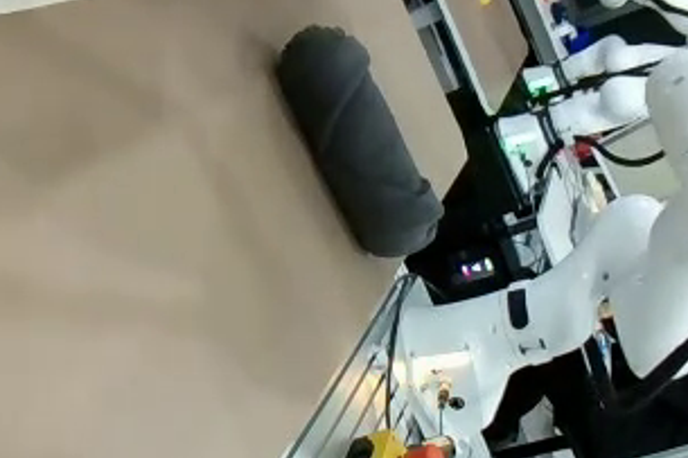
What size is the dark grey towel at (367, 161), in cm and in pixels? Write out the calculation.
Actual size ≈ 21.0 cm
Endpoints: (305, 33), (411, 252)
Size in the image = √((411 − 305)² + (252 − 33)²) = 243 px
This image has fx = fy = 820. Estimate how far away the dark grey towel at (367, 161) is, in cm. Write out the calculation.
Distance = focal length × actual size / size in the image = 820 × 21.0 / 243 = 70.9 cm
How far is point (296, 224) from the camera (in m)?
0.642
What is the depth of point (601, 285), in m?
1.006
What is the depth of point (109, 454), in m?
0.392
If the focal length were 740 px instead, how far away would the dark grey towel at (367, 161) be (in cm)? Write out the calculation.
Distance = focal length × actual size / size in the image = 740 × 21.0 / 243 = 64.0 cm
